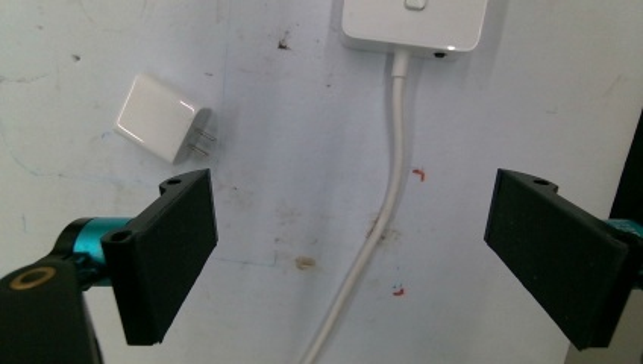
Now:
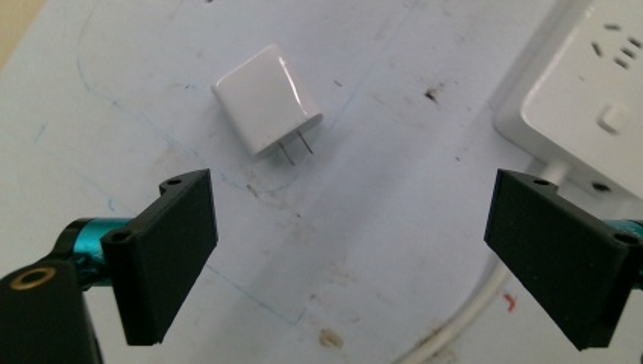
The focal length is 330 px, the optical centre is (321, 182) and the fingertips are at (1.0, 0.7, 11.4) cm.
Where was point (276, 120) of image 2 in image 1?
[173, 129]
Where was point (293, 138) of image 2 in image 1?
[197, 136]
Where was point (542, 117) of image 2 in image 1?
[361, 25]
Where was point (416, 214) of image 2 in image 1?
[319, 144]
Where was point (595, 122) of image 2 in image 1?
[403, 7]
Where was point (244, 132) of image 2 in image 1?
[156, 150]
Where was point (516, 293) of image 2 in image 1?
[422, 166]
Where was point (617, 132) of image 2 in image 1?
[423, 7]
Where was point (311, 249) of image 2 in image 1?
[257, 208]
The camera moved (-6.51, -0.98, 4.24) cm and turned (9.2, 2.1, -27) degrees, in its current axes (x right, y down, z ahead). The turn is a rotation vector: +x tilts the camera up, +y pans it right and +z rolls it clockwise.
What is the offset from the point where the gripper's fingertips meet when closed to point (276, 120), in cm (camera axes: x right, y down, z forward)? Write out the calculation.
Same point in image 1: (173, 129)
Lens distortion: small
Without the rotation = (173, 129) rotated by (-9.2, -2.1, 27) degrees = (191, 117)
Shift in x = 191 - 276 = -85 px
Pixels from centre = 191 - 321 = -130 px
Depth = (focal length * move right - pixels from centre * move ahead) / shift = (330 * (-6.51) - (-130) * 4.24) / (-85) = (-2148.3 - (-551.2)) / (-85) = -1597.1 / (-85) = 18.8 cm
Right of the camera = (x - centre x) * depth / focal length = (276 - 321) * 18.8 / 330 = -2.6 cm
Down from the camera = (y - centre y) * depth / focal length = (120 - 182) * 18.8 / 330 = -3.5 cm
Offset = (right, down, depth) - fingertips = (-2.6, -3.5, 18.8) - (1.0, 0.7, 11.4) = (-3.6, -4.2, 7.4) cm
Is that point where the fingertips would close? no
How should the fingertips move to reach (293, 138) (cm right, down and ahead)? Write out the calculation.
Same point in image 1: (197, 136)
Lens distortion: small
Without the rotation = (197, 136) rotated by (-9.2, -2.1, 27) degrees = (209, 134)
Shift in x = 209 - 293 = -84 px
Pixels from centre = 209 - 321 = -112 px
Depth = (focal length * move right - pixels from centre * move ahead) / shift = (330 * (-6.51) - (-112) * 4.24) / (-84) = (-2148.3 - (-474.88)) / (-84) = -1673.42 / (-84) = 19.9 cm
Right of the camera = (x - centre x) * depth / focal length = (293 - 321) * 19.9 / 330 = -1.7 cm
Down from the camera = (y - centre y) * depth / focal length = (138 - 182) * 19.9 / 330 = -2.7 cm
Offset = (right, down, depth) - fingertips = (-1.7, -2.7, 19.9) - (1.0, 0.7, 11.4) = (-2.7, -3.4, 8.5) cm
Is that point where the fingertips would close? no
